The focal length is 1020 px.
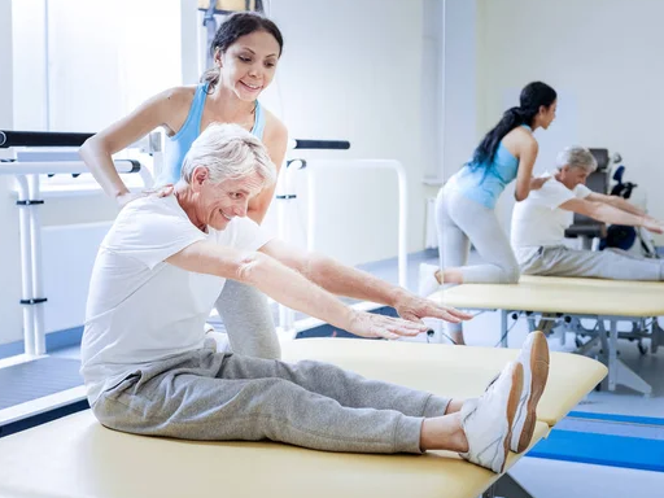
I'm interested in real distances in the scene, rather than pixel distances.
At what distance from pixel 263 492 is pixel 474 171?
7.34 feet

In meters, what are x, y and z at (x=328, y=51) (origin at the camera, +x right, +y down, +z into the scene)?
(-0.01, -0.74, 3.82)

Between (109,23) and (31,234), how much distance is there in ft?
3.51

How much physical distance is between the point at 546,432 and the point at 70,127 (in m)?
2.44

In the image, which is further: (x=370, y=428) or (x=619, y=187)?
(x=619, y=187)

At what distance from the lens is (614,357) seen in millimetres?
3527

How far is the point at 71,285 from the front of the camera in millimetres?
4151

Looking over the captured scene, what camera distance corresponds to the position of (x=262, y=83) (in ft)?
8.04

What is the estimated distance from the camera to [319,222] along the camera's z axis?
12.9 ft

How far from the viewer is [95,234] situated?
4.27 meters

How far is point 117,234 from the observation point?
190 cm

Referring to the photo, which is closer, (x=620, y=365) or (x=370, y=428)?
(x=370, y=428)

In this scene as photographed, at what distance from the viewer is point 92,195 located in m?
4.27

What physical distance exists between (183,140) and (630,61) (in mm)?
1598

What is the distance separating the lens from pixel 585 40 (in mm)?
3295

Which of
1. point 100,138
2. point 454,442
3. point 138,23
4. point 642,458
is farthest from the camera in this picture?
point 138,23

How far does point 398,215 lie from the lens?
3943mm

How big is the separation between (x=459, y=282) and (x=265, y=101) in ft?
3.30

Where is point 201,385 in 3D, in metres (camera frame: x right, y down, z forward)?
(-0.24, 0.26, 1.91)

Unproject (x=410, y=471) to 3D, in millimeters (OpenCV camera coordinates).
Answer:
(130, 370, 1692)

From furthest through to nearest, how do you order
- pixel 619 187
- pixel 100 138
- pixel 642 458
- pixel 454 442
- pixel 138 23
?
pixel 138 23
pixel 619 187
pixel 642 458
pixel 100 138
pixel 454 442

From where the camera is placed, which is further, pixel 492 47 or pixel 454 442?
pixel 492 47

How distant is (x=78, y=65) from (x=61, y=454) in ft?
7.99
